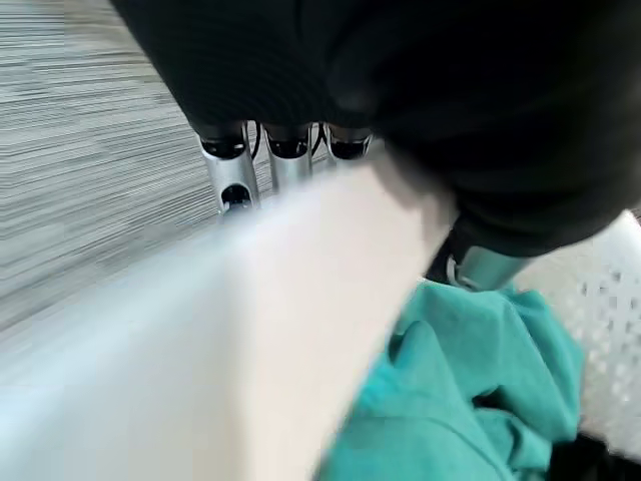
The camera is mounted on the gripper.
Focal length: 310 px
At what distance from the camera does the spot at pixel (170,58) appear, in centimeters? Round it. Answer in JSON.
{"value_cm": 7}
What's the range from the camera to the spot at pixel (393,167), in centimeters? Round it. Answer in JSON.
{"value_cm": 7}
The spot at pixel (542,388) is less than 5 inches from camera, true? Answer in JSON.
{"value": false}
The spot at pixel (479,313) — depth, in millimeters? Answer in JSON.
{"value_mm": 163}
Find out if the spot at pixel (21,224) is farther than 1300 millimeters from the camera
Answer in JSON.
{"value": false}
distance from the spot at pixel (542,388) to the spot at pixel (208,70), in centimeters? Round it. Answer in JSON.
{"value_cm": 20}
